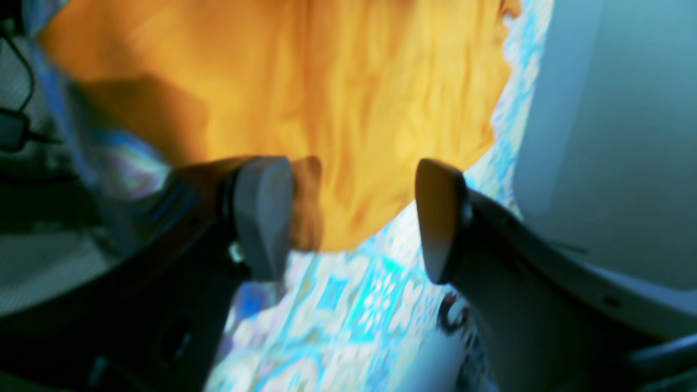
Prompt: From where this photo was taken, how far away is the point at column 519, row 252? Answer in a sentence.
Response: The point at column 519, row 252 is at a depth of 6.6 cm.

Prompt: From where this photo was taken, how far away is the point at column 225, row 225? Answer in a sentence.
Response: The point at column 225, row 225 is at a depth of 8.5 cm.

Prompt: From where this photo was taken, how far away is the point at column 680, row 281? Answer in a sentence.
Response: The point at column 680, row 281 is at a depth of 65.0 cm.

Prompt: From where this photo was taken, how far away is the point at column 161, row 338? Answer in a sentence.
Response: The point at column 161, row 338 is at a depth of 6.1 cm.

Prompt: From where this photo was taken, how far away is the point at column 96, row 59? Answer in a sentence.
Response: The point at column 96, row 59 is at a depth of 8.8 cm.

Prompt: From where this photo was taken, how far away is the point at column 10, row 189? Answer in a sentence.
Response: The point at column 10, row 189 is at a depth of 63.0 cm.

